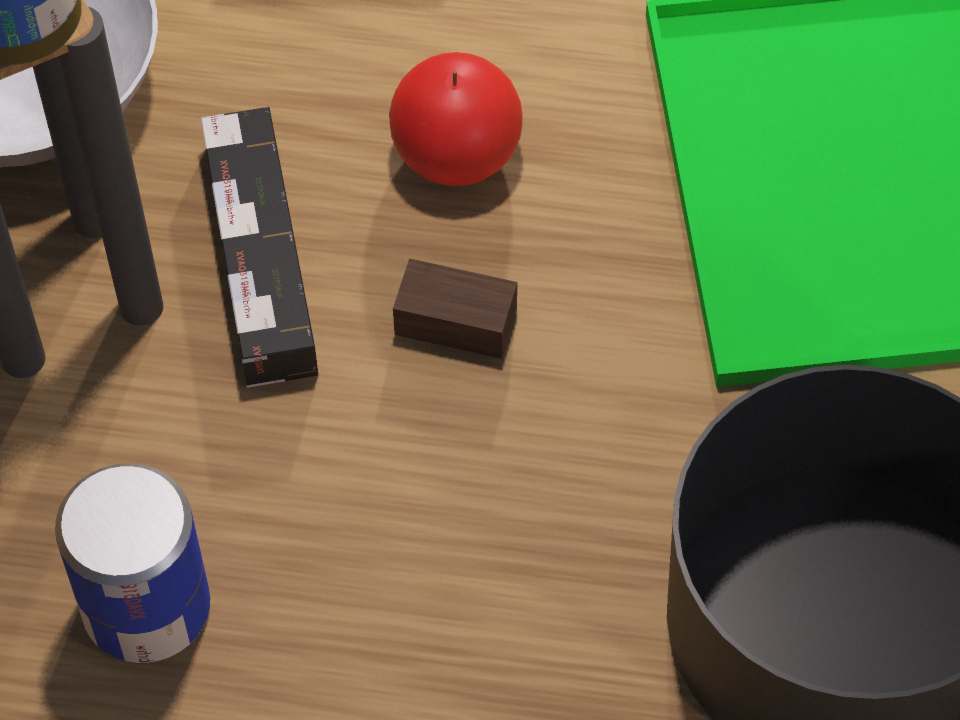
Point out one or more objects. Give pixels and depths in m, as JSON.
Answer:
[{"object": "box", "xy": [259, 248], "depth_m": 1.570}]

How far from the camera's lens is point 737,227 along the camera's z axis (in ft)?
5.29

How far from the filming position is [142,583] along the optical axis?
4.525 feet

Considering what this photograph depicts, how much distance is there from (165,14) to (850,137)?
0.46 meters

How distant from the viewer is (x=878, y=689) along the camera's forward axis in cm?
145.3

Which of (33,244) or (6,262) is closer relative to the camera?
(6,262)

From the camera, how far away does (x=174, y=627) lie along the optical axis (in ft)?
4.72

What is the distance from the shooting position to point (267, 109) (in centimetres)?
162.3

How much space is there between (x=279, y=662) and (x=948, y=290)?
472 mm

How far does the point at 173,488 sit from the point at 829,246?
1.499ft

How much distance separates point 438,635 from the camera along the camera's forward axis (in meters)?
1.48

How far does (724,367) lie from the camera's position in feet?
5.08

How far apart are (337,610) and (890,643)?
0.32m

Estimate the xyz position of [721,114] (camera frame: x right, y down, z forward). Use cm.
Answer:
(15.5, -15.8, 165.8)

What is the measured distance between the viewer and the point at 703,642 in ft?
4.54

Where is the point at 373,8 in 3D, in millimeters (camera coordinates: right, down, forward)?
(-70, -233, 1707)

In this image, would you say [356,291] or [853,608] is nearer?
[853,608]

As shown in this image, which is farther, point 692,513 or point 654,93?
point 654,93
